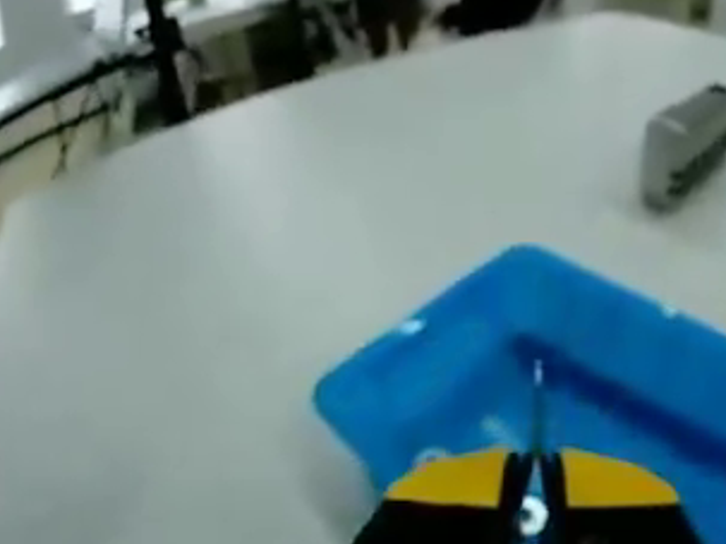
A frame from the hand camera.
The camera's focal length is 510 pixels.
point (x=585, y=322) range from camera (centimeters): 21.1
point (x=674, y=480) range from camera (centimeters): 16.9
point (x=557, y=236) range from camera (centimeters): 31.9
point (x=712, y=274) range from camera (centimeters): 25.6
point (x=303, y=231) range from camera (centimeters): 38.1
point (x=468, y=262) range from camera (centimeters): 31.6
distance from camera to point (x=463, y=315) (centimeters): 22.2
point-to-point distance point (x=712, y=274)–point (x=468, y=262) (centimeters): 15.5
